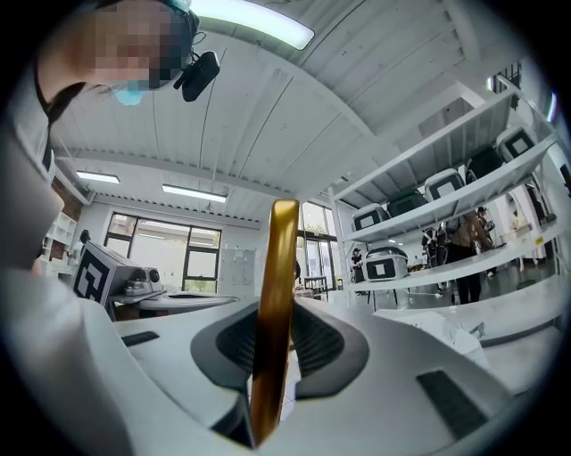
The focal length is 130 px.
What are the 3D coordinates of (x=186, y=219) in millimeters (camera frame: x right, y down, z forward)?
(-2868, -232, 3375)

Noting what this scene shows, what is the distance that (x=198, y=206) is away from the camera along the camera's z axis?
3156 mm

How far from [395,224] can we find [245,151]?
200.8cm

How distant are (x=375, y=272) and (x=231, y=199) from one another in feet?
9.896

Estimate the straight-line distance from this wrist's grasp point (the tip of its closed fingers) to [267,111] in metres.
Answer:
1.830

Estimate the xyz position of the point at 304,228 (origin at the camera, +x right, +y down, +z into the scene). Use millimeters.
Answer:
(741, 34, 5234)

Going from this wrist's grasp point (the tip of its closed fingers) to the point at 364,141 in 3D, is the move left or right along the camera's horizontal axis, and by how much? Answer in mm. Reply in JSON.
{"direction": "right", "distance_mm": 1101}

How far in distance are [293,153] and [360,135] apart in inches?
40.59

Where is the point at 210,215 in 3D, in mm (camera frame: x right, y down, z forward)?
(-2132, -354, 3514)

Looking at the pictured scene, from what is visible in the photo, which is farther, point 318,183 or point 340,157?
point 318,183

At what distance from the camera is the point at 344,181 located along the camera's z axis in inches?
193.30

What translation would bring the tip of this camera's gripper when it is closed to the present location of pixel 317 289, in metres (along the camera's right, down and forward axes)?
(1.021, 1.962, 3.964)

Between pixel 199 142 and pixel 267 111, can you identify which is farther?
pixel 199 142

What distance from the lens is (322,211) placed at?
6.215 m

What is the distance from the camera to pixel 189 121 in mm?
1204

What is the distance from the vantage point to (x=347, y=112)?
113.9 cm

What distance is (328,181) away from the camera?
210.4 cm

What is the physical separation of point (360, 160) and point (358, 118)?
58.5 cm

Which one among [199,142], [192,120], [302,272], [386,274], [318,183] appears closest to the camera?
[386,274]

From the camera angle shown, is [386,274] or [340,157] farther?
[340,157]

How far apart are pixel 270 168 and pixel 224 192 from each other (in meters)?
1.243

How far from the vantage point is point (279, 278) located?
0.090 meters

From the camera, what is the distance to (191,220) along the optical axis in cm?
345.1

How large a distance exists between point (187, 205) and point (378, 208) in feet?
12.936

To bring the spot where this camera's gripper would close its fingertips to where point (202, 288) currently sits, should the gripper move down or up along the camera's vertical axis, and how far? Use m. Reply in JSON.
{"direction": "down", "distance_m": 1.580}

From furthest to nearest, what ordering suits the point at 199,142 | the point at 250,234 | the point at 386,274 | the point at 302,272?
the point at 302,272 → the point at 250,234 → the point at 199,142 → the point at 386,274

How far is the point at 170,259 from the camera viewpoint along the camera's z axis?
9.527 feet
